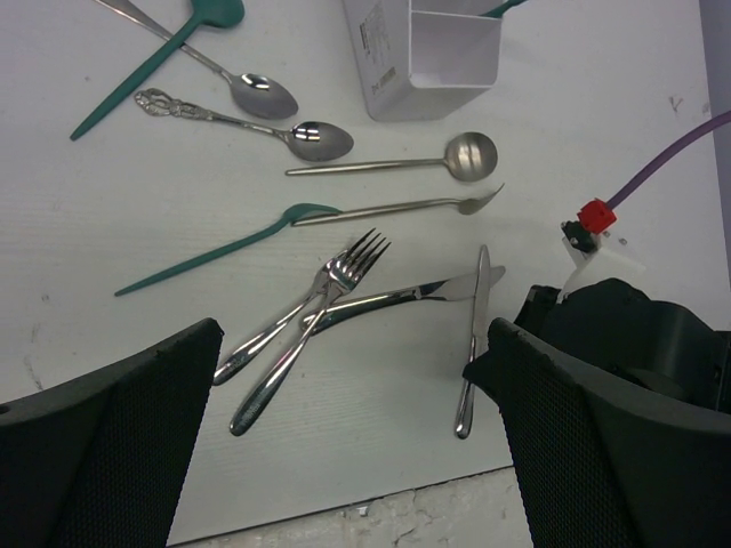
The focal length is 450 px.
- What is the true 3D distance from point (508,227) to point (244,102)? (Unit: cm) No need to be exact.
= 29
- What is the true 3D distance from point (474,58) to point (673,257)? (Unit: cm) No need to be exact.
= 42
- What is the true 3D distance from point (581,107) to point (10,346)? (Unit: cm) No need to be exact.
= 61
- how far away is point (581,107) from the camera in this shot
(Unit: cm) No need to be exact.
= 54
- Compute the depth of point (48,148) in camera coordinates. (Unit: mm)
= 293
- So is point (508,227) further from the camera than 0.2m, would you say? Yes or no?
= yes
